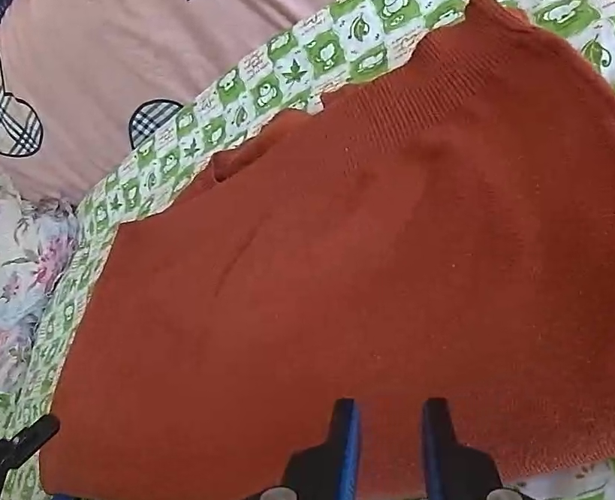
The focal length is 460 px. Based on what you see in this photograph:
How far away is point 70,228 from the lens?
0.723 metres

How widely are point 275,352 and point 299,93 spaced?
282 millimetres

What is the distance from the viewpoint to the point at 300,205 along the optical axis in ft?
1.014

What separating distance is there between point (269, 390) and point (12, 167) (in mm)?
698

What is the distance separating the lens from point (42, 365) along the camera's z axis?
0.579 meters

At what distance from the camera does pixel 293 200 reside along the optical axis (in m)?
0.317

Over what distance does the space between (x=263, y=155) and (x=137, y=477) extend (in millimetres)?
260

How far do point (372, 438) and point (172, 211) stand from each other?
0.329 m

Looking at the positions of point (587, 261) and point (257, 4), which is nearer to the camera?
point (587, 261)

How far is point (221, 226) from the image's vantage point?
362 mm

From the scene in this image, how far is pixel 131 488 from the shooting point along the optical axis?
25.5 centimetres

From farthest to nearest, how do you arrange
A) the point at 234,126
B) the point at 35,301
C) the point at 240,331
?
the point at 35,301
the point at 234,126
the point at 240,331

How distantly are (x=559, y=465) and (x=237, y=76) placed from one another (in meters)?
0.482

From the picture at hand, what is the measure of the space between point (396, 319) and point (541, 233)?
0.077 meters

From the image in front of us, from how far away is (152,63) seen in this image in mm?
522

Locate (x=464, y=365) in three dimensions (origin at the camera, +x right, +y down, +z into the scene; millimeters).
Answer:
(60, 45, 169)

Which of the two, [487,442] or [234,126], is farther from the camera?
[234,126]

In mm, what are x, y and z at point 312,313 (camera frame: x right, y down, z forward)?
(3, 34, 246)

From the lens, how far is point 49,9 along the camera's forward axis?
0.467 meters

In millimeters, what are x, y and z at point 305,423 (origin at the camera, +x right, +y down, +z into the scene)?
(-2, 80, 205)

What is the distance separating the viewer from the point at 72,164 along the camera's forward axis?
2.188 feet

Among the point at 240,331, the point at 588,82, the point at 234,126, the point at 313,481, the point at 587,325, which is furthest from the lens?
the point at 234,126

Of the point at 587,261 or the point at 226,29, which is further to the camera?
the point at 226,29
